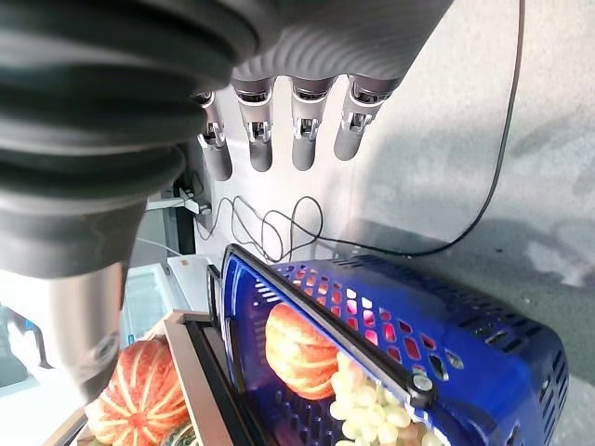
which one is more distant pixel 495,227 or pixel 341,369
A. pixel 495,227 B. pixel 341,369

A. pixel 495,227

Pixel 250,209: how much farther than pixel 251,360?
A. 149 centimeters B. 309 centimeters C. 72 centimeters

C. 72 centimeters

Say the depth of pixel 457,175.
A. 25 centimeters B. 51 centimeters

B. 51 centimeters

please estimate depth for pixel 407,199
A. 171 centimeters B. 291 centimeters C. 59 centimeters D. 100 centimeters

C. 59 centimeters

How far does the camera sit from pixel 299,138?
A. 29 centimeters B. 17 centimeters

B. 17 centimeters

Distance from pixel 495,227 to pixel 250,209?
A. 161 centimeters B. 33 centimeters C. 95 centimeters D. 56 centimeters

C. 95 centimeters

